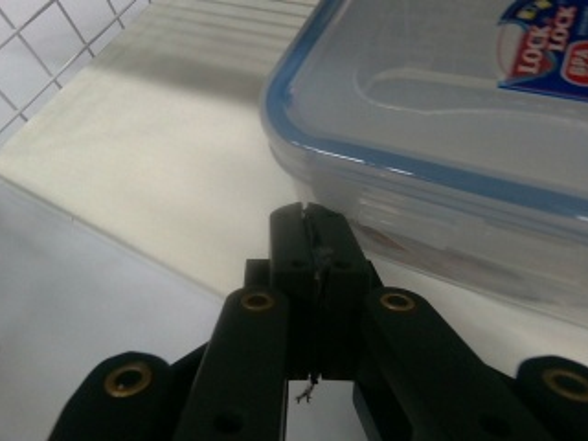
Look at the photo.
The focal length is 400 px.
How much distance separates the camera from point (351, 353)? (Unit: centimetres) About 8.1 cm.
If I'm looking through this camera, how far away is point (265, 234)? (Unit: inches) About 5.3 in.
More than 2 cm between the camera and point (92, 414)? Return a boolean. True
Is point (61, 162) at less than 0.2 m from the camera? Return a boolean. True
